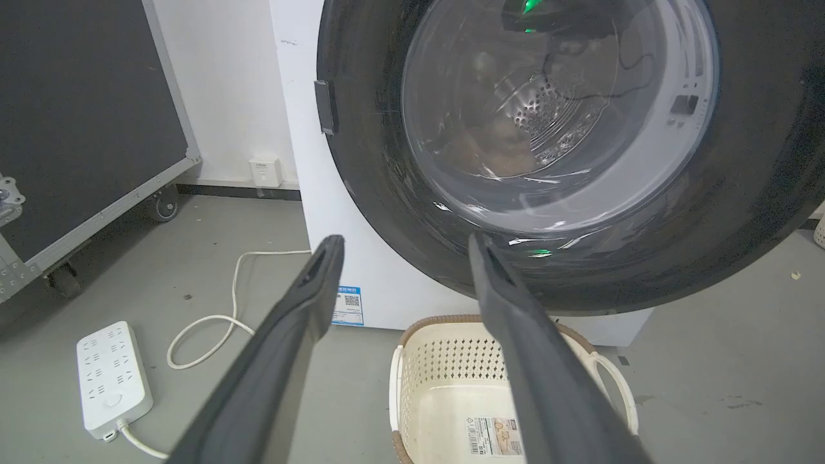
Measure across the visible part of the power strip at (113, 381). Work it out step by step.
Real size ≈ 11.4 cm
Edge pixels: (80, 391), (145, 372)
Apparent size = √((145 − 80)² + (391 − 372)²) = 68 px
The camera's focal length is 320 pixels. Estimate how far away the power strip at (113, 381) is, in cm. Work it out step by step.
Distance = focal length × real size ÷ apparent size = 320 × 11.4 ÷ 68 = 53.6 cm
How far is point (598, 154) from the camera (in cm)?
43.1
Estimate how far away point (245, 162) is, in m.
1.122
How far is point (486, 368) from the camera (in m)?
0.566
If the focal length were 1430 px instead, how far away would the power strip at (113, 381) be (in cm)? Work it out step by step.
Distance = focal length × real size ÷ apparent size = 1430 × 11.4 ÷ 68 = 239.7 cm
